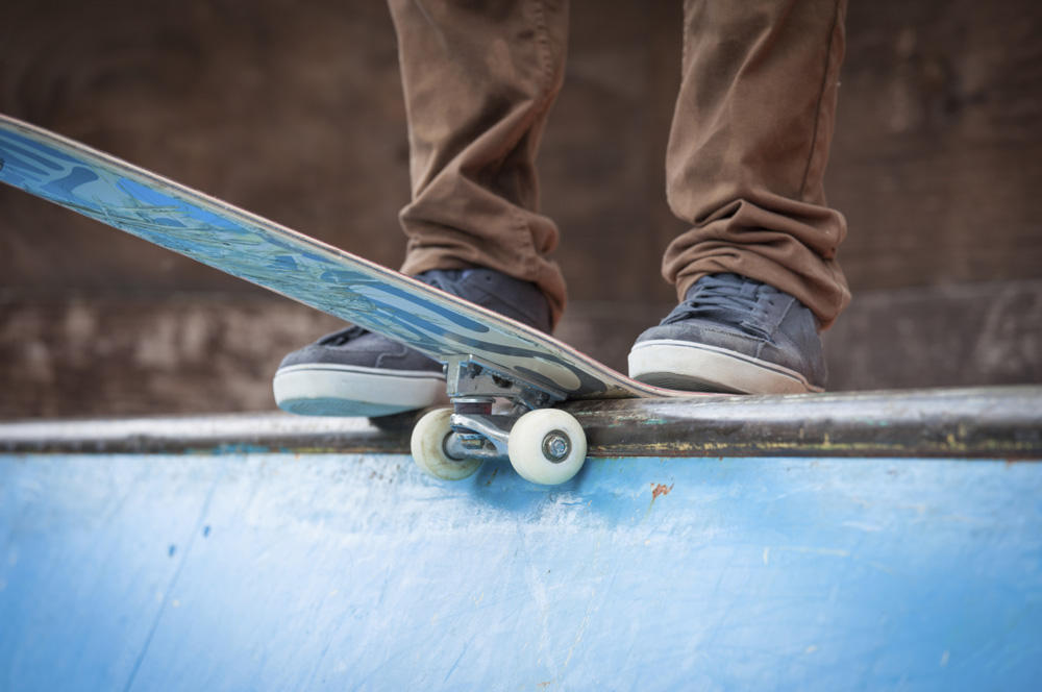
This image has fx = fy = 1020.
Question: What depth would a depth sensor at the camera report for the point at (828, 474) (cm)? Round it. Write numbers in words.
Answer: fifty-seven centimetres

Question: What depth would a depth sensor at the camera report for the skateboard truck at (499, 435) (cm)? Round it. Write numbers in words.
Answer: sixty-eight centimetres

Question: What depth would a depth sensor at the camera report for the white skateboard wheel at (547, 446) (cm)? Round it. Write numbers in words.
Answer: sixty-five centimetres

